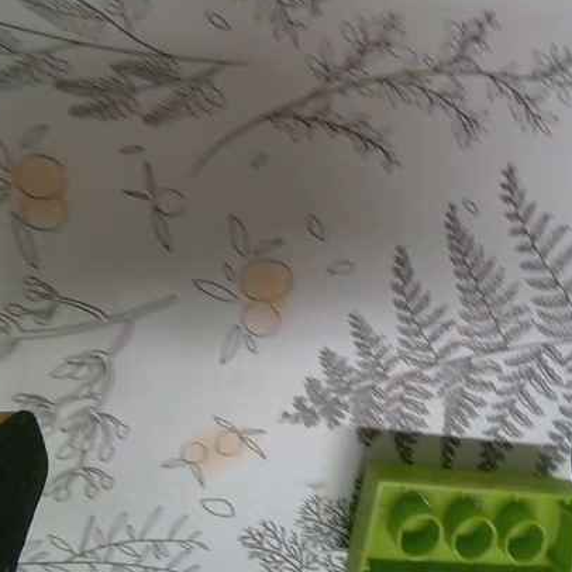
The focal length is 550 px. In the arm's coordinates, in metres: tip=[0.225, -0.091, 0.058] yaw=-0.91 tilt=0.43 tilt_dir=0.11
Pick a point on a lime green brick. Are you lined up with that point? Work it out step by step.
Lime green brick: pixel (426, 519)
Going straight down, the gripper lands at: (263, 354)
Error right in the picture ≈ 0.042 m
Error up in the picture ≈ -0.048 m
Picture right, in the arm's axes = (cos(yaw), sin(yaw)) = (cos(-0.91), sin(-0.91)) = (0.614, -0.790)
Picture up, in the arm's axes = (-sin(yaw), cos(yaw)) = (0.790, 0.614)
Move = error right · picture right + error up · picture up = 0.042 · (0.614, -0.790) + (-0.048) · (0.790, 0.614) = (-0.012, -0.063) m
Goal = tip + move = (0.225, -0.091) + (-0.012, -0.063) = (0.213, -0.154) m
Length of the move = √((-0.012)² + (-0.063)²) = 0.064 m
Lined up (within 0.02 m)? 0.064 ≥ 0.02, so no
